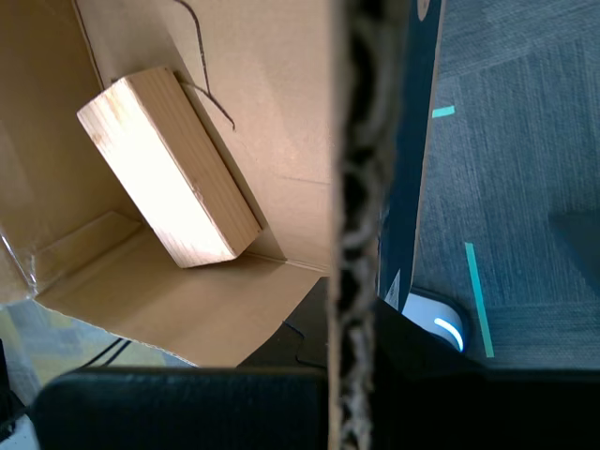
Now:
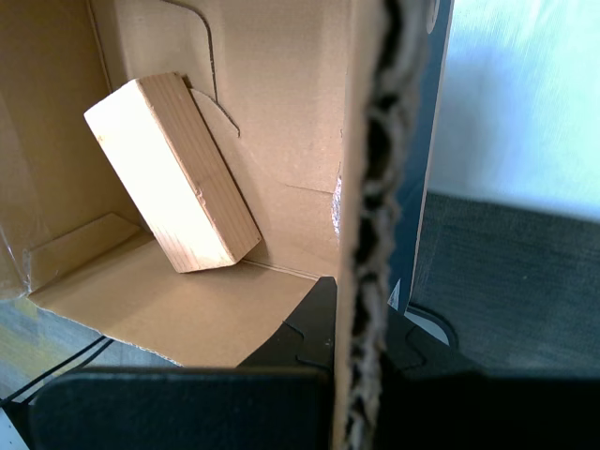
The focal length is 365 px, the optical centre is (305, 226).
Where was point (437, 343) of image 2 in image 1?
on the gripper
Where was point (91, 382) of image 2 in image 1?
on the gripper
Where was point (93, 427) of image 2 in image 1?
on the gripper
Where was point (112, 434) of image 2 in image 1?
on the gripper
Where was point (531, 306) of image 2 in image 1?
out of view
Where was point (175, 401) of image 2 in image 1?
on the gripper
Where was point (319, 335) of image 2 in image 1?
on the gripper
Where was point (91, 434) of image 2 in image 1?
on the gripper
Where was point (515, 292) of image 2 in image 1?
out of view
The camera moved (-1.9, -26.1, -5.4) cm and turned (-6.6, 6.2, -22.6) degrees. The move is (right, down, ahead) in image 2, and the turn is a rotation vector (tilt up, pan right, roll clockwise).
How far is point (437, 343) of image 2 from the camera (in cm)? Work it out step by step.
Match in image 1: it moves with the camera, so can't triangulate
Depth by eye ≈ 6.6 cm
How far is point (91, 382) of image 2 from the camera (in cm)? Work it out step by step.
Match in image 1: it moves with the camera, so can't triangulate
Depth by eye ≈ 3.4 cm
